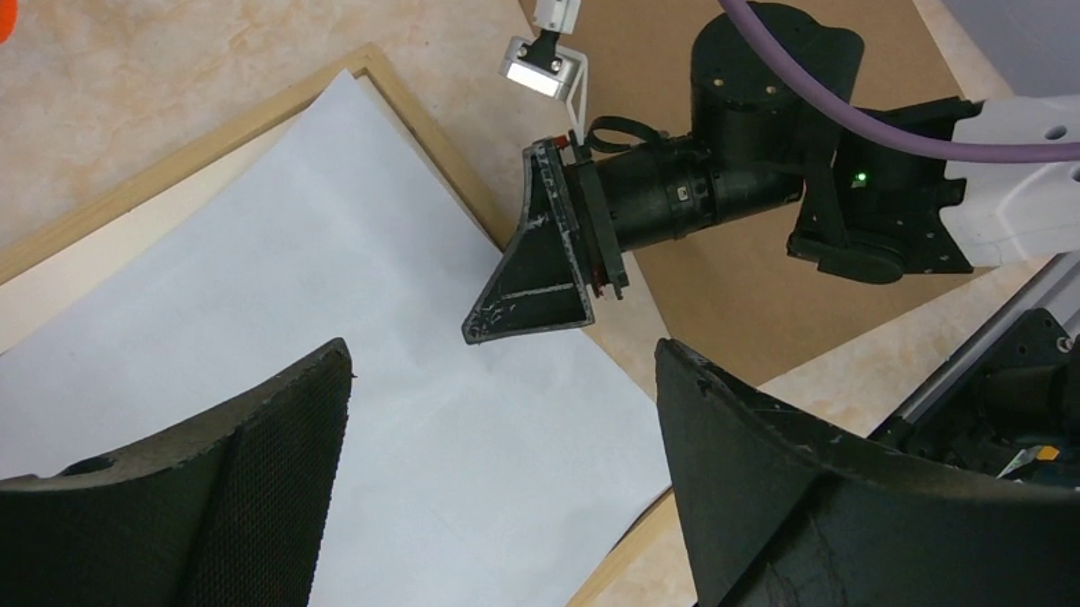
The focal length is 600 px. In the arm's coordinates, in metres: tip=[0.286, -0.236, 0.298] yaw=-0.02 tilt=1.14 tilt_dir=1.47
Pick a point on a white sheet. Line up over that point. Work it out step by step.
White sheet: at (504, 472)
Spot straight below the gripper: (435, 407)
Gap right in the picture ≈ 0.049 m
Gap up in the picture ≈ -0.043 m
Picture right, in the arm's axes = (cos(yaw), sin(yaw)) = (cos(-0.02), sin(-0.02)) = (1.000, -0.020)
Picture up, in the arm's axes = (-sin(yaw), cos(yaw)) = (0.020, 1.000)
Move = gap right · picture right + gap up · picture up = 0.049 · (1.000, -0.020) + (-0.043) · (0.020, 1.000) = (0.048, -0.044) m
Goal = tip + move = (0.286, -0.236) + (0.048, -0.044) = (0.334, -0.280) m
Length of the move = √(0.048² + (-0.044)²) = 0.065 m
Already lined up (within 0.02 m)? 0.065 ≥ 0.02, so no
